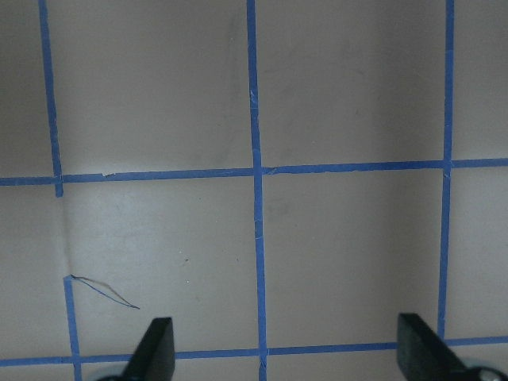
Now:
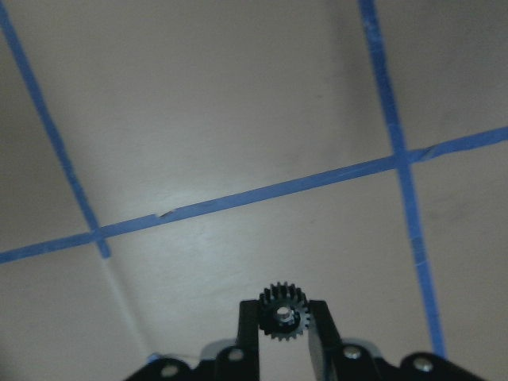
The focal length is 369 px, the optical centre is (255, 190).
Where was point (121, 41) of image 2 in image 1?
[111, 66]
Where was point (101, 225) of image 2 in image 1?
[63, 173]
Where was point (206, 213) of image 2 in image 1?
[135, 180]
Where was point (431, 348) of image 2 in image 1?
[257, 299]
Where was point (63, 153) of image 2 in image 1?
[53, 121]
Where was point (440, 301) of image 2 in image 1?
[268, 266]
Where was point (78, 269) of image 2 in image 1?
[36, 201]
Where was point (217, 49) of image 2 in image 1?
[166, 85]
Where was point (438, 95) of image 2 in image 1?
[281, 140]
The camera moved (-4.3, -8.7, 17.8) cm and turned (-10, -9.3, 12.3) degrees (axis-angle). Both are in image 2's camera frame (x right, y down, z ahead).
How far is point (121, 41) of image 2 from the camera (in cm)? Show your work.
In image 1: (111, 66)
Lens distortion: small
Without the rotation = (111, 66) rotated by (10, 9.3, -12.3) degrees = (139, 28)
Parallax in x = 139 - 121 = 18 px
Pixels from centre = 139 - 255 = -116 px
Depth = (focal length · move right - pixels from centre · move ahead) / parallax = (369 · (-4.3) - (-116) · 17.8) / 18 = (-1586.7 - (-2064.8)) / 18 = 478.1 / 18 = 26.6 cm
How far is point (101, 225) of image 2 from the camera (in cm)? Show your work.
In image 1: (63, 173)
Lens distortion: small
Without the rotation = (63, 173) rotated by (10, 9.3, -12.3) degrees = (126, 144)
Parallax in y = 144 - 225 = -81 px
Pixels from centre = 144 - 190 = -46 px
Depth = (focal length · move down - pixels from centre · move ahead) / parallax = (369 · (-8.7) - (-46) · 17.8) / (-81) = (-3210.3 - (-818.8)) / (-81) = -2391.5 / (-81) = 29.5 cm
